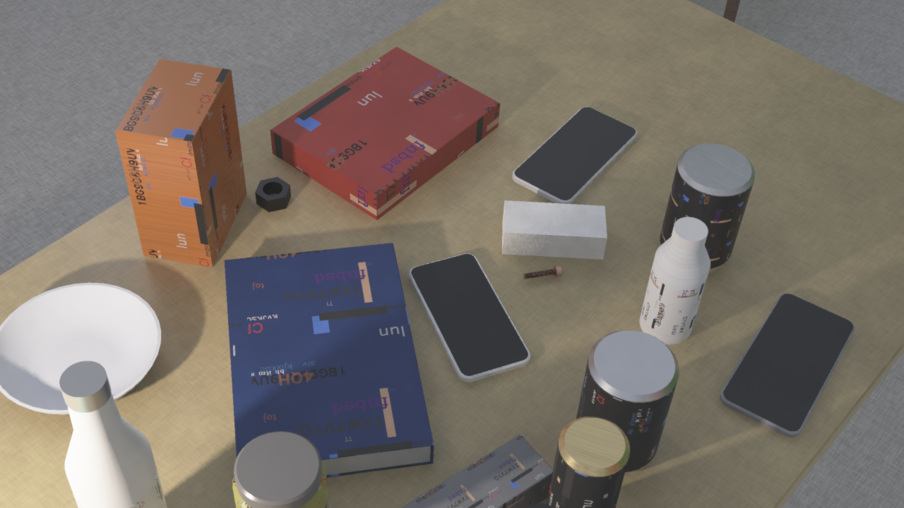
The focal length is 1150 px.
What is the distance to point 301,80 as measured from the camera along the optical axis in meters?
2.492

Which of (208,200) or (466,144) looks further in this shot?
(466,144)

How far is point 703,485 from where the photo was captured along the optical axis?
983mm

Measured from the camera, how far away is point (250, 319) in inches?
41.51

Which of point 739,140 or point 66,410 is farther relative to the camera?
point 739,140

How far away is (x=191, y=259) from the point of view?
1132 mm

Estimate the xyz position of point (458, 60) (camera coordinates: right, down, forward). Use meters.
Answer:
(0.008, -0.233, 1.382)

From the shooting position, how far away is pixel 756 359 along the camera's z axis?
1.071 meters

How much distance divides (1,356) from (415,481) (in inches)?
15.16

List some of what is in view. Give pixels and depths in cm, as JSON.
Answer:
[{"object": "can", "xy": [631, 389], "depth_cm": 91.4}, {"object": "box", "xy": [183, 161], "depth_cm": 103.6}]

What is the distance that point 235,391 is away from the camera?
39.29 inches

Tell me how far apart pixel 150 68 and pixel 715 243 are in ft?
5.565

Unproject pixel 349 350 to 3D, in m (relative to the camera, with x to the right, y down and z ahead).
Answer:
(-0.092, 0.087, 1.034)

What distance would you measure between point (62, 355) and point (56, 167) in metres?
1.322

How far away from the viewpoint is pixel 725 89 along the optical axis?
4.471 ft

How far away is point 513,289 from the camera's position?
113.0cm

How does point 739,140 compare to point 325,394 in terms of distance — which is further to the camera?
point 739,140

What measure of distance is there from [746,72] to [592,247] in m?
0.383
